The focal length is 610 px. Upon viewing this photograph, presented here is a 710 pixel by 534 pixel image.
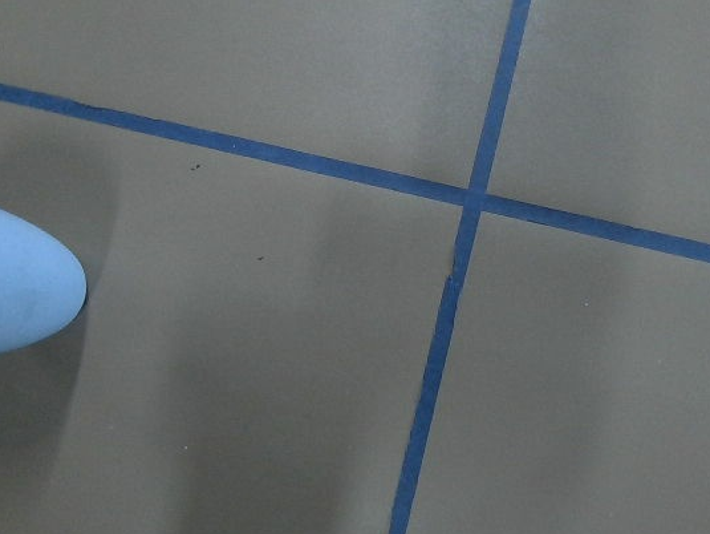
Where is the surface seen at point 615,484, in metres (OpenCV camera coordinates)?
(0.140, 0.117, 0.325)

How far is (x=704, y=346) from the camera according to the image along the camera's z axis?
329mm

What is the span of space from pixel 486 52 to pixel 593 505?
0.851 feet

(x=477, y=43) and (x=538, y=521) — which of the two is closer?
(x=538, y=521)

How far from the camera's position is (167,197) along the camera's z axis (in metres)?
0.358

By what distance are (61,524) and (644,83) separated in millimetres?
410

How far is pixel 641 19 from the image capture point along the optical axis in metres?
0.349

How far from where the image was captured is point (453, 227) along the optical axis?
1.130 ft

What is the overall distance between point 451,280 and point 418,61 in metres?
0.129

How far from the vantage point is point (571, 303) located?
1.102 feet

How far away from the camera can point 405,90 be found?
354 millimetres

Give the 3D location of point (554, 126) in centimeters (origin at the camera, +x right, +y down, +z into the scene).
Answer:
(11.3, -8.0, 34.6)

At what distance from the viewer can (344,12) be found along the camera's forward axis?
361 millimetres

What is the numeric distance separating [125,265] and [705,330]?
0.326m

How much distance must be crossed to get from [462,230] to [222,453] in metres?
0.182

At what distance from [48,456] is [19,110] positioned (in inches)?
7.88

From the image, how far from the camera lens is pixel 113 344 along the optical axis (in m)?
0.352

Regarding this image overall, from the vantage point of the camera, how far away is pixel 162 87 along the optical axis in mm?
364

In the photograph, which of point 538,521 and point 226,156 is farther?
point 226,156

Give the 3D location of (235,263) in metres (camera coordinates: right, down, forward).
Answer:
(-0.068, -0.002, 0.351)
